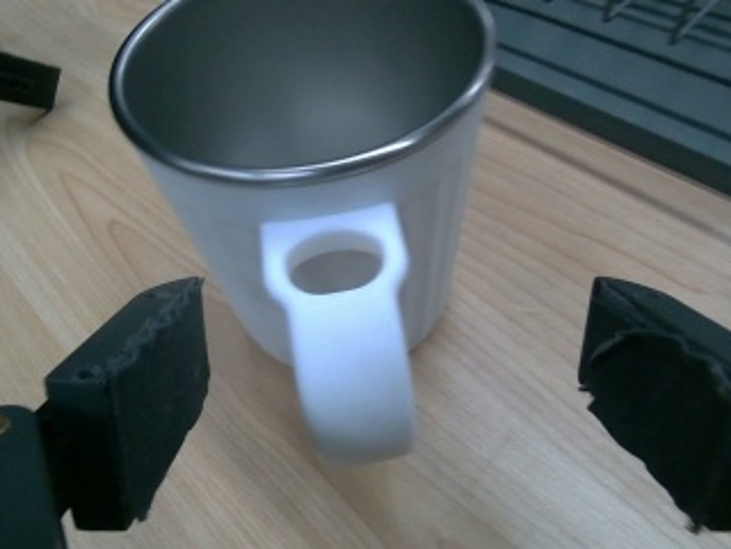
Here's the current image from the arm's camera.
How far into the scene is the surface at (60,259), counting from the camera? Roughly is fine. 21cm
What's the z-distance of the surface at (188,174) from the camera? Roughly is fine. 9cm
Tell me the distance between the camera and the surface at (567,106). Roughly is fine. 23cm
I need to know: is the surface at (286,60) nearer the camera than the surface at (654,28) is? yes
dist the surface at (60,259) to the surface at (115,502)? Roughly is fine. 18cm
How far off is the surface at (654,28) from the surface at (286,60)? Roughly is fine. 19cm
Find the distance between the surface at (115,502) and the camera. Roughly is fine. 7cm
